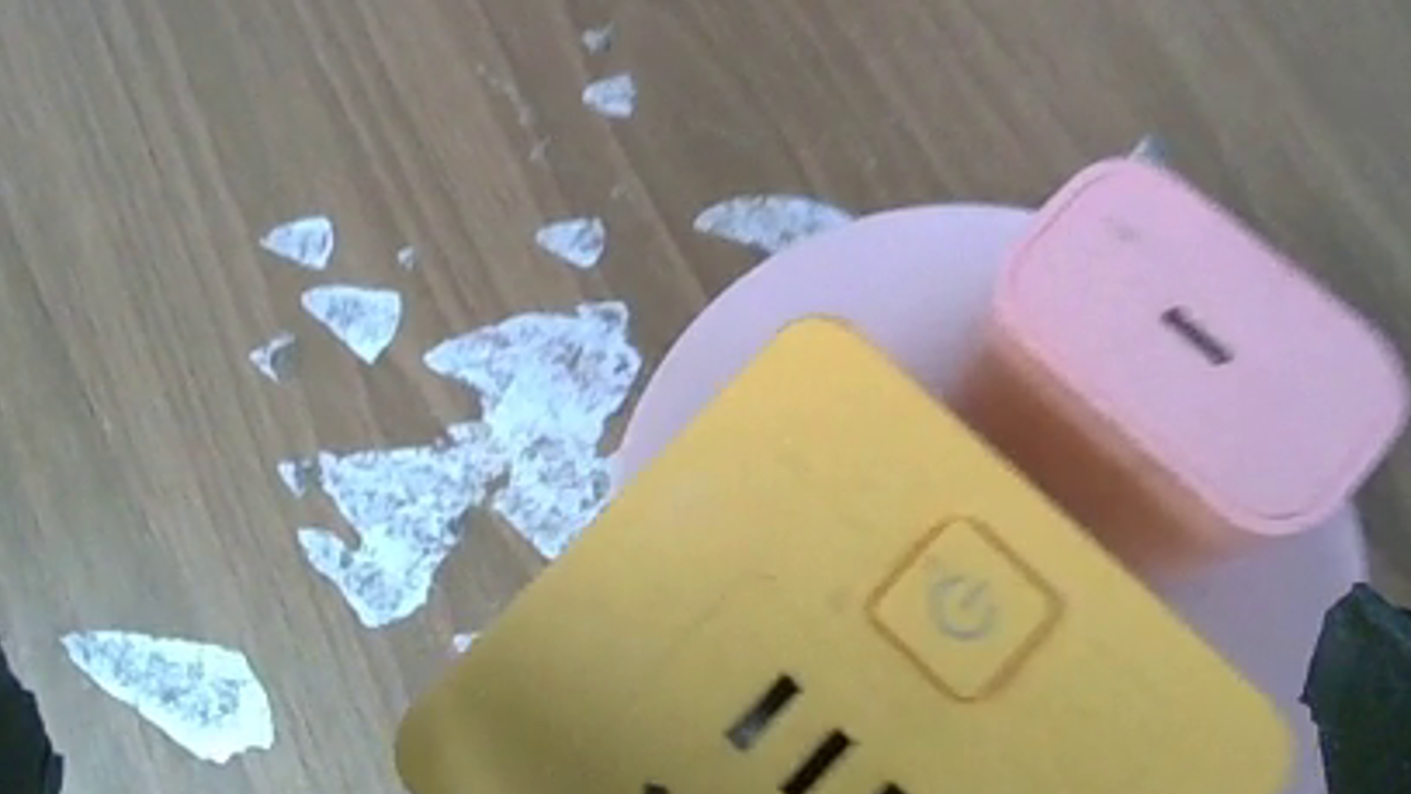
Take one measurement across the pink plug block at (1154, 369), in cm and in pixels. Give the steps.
Actual span ≈ 4.2 cm
Edges: (1009, 256), (1337, 512)
Apparent span = sqrt((1337 - 1009)^2 + (512 - 256)^2) = 416 px
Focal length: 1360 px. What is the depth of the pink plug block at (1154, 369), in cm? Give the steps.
Distance from the camera = focal length * actual span / apparent span = 1360 * 4.2 / 416 = 13.7 cm
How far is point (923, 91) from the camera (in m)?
0.234
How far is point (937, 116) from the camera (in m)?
0.232
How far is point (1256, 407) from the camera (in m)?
0.141
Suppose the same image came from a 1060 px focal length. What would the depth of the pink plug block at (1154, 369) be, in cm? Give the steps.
Distance from the camera = focal length * actual span / apparent span = 1060 * 4.2 / 416 = 10.7 cm
